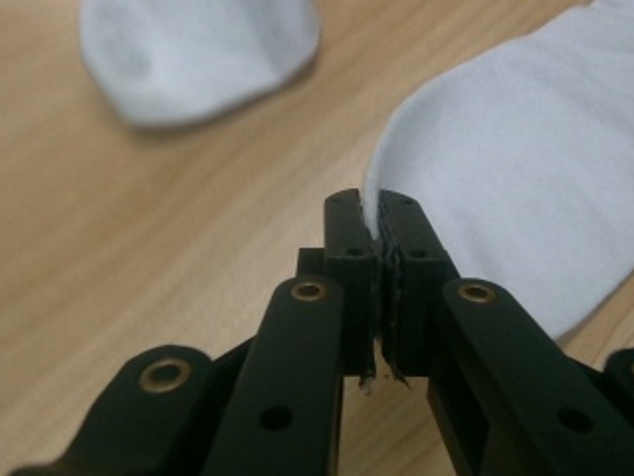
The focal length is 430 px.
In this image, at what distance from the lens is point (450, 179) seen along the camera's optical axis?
142 millimetres

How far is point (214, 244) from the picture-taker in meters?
0.146

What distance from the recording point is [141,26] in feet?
0.554

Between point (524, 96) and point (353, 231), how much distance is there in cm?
10.7

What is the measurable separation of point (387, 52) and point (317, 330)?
0.139 m

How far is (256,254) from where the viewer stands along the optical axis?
14.4 centimetres

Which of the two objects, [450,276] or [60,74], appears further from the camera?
[60,74]

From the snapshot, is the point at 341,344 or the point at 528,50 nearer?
the point at 341,344

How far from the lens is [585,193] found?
13.9 cm

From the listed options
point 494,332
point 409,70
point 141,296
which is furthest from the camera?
point 409,70

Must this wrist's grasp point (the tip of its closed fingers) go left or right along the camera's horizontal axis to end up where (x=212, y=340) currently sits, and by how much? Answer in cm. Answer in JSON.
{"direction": "left", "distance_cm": 4.2}

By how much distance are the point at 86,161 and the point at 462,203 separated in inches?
5.24

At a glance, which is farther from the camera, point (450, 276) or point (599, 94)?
point (599, 94)

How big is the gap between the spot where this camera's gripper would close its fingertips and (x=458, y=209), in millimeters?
47

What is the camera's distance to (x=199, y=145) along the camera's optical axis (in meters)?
0.159

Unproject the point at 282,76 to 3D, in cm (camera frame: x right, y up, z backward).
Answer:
(-1.3, 6.0, -16.1)

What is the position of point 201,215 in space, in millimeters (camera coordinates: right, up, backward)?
(-39, 8, -150)

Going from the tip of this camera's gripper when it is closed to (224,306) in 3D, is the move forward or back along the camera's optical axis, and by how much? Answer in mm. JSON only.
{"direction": "forward", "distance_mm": 31}

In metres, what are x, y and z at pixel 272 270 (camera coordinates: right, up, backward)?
(-0.014, -0.011, -0.142)

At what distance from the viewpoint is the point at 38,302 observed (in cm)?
14.2

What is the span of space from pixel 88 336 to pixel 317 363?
0.107 metres

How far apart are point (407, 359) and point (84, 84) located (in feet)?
0.530

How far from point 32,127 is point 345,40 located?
12.4 centimetres

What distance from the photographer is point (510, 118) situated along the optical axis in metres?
0.151

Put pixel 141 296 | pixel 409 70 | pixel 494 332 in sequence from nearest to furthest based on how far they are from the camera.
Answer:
1. pixel 494 332
2. pixel 141 296
3. pixel 409 70

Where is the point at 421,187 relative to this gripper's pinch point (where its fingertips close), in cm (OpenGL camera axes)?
(2.4, 1.2, -3.3)

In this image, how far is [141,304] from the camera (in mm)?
140
